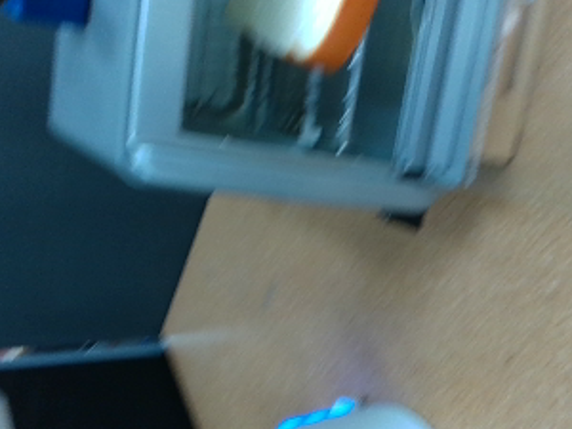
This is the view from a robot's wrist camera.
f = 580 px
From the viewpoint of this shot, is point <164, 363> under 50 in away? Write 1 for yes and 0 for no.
1
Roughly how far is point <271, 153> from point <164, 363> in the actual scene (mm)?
669 mm
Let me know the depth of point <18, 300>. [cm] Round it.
77 cm
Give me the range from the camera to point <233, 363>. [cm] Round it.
71 cm
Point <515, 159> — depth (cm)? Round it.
38 cm
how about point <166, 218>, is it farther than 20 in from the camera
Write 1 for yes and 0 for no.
1
